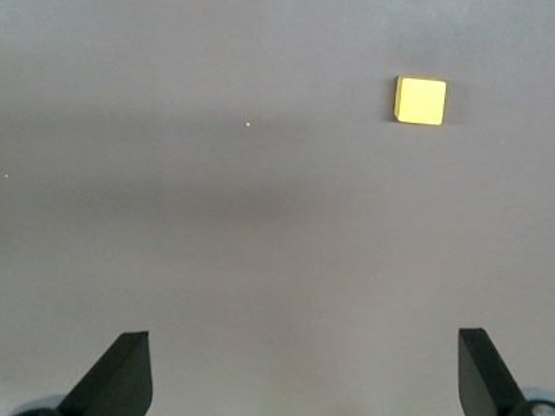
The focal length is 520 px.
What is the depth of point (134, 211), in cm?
66.9
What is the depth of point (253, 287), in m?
0.686
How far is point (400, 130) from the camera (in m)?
0.642
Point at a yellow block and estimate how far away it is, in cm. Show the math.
Location: (421, 96)
Edge pixels: (395, 98), (444, 102)
Apparent size = sqrt((444 - 395)^2 + (102 - 98)^2) = 49 px
Physical size ≈ 5.5 cm
Depth = focal length * physical size / apparent size = 520 * 5.5 / 49 = 58.4 cm
